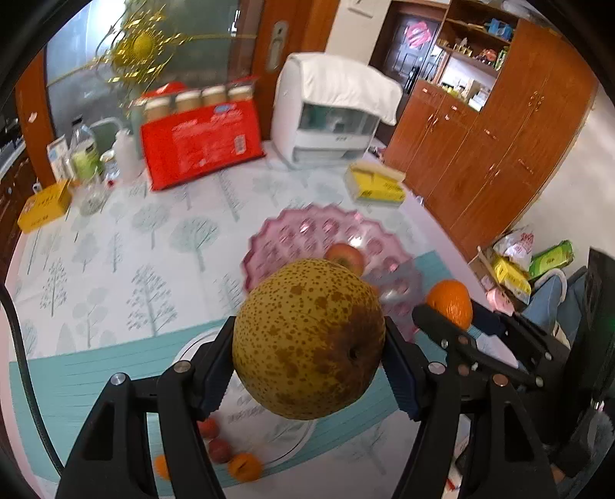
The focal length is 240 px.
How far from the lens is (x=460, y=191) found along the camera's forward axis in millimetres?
1556

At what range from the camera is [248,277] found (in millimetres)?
293

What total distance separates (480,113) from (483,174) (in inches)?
19.23

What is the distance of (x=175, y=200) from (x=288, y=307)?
0.468 metres

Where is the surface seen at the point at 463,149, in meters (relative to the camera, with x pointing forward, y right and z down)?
(1.406, 1.238, -0.878)

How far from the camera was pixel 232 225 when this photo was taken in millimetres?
427

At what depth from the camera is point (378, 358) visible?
0.093 metres

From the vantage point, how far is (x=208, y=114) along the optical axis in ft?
1.319

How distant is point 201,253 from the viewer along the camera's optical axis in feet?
1.233

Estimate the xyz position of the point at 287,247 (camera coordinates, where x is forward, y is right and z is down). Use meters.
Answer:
(0.381, -0.030, -0.022)

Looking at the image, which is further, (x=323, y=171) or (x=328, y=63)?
(x=323, y=171)

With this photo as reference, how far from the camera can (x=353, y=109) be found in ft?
1.612

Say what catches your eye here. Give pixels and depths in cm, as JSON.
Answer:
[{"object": "large speckled pear", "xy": [308, 340], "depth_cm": 7.2}, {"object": "white plate", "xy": [292, 441], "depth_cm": 23.8}]

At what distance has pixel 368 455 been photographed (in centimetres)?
23.8

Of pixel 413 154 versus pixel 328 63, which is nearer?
pixel 328 63

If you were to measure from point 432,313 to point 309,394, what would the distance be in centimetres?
11.2

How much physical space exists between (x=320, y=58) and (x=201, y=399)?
0.574m

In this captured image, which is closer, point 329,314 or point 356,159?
point 329,314
